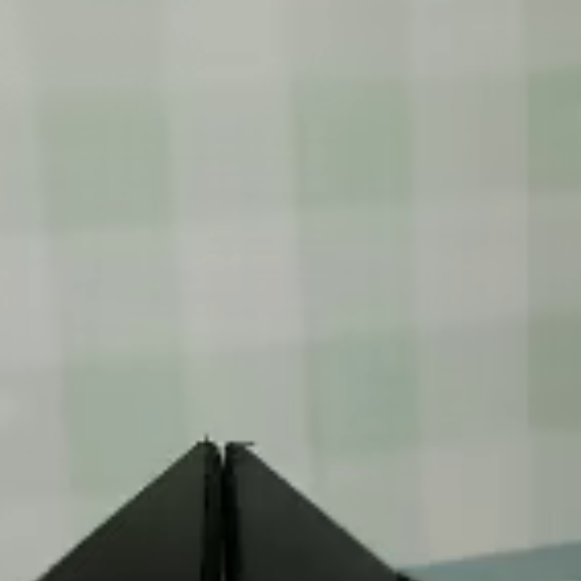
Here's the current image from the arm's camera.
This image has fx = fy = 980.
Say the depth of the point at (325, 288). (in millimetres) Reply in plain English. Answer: The point at (325, 288) lies at roughly 314 mm from the camera.
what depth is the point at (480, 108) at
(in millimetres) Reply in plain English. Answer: From the viewpoint of this photo, the point at (480, 108) is 321 mm away.
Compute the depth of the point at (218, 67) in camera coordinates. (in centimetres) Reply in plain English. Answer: Relative to the camera, the point at (218, 67) sits at a depth of 29.8 cm.
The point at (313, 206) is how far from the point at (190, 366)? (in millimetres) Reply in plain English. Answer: The point at (190, 366) and the point at (313, 206) are 63 mm apart.
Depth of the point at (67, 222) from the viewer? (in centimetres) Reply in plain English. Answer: The distance between the lens and the point at (67, 222) is 29.2 cm.
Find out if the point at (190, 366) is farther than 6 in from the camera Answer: yes
